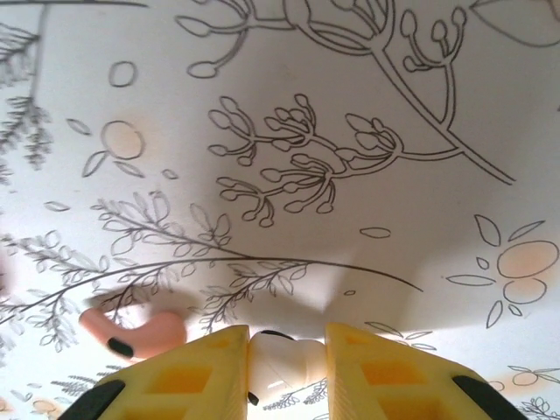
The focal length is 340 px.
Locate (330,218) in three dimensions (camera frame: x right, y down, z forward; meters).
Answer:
(0.011, 0.002, 0.077)

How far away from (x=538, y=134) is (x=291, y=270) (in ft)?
0.194

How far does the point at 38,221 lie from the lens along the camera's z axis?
0.086 metres

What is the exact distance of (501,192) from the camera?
2.75 inches

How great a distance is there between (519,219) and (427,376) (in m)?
0.039

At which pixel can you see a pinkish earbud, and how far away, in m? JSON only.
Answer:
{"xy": [132, 331], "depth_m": 0.092}

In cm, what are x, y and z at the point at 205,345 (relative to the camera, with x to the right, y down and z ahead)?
(-1.8, 3.1, 7.8)

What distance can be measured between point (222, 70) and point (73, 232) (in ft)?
0.192

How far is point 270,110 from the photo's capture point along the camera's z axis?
6.6 cm

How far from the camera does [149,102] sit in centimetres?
6.8

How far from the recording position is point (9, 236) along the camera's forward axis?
0.296ft

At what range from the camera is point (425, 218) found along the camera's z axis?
2.95 inches

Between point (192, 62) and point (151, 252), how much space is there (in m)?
0.049

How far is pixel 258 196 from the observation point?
0.076m

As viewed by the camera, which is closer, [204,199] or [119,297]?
[204,199]

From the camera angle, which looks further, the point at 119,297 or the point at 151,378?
the point at 119,297

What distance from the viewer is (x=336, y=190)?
0.242 ft
